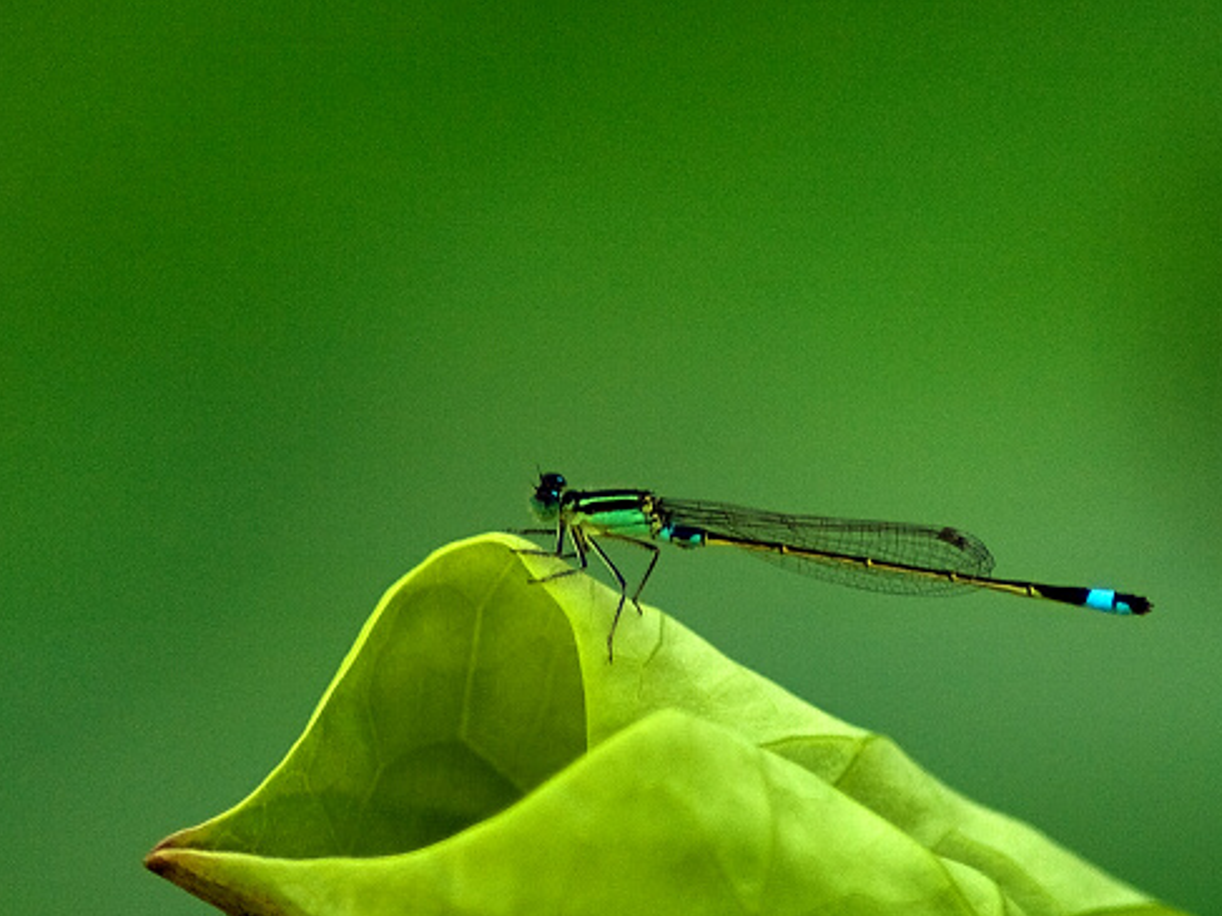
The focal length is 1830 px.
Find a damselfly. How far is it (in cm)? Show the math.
Position in the image: (791, 545)
Edge pixels: (535, 510), (1147, 601)
Apparent size = sqrt((1147 - 535)^2 + (601 - 510)^2) = 619 px
Physical size: about 3.0 cm
Depth = focal length * physical size / apparent size = 1830 * 3.0 / 619 = 8.9 cm
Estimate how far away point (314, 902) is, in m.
0.043
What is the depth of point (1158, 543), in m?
0.114
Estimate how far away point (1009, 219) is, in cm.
11.8
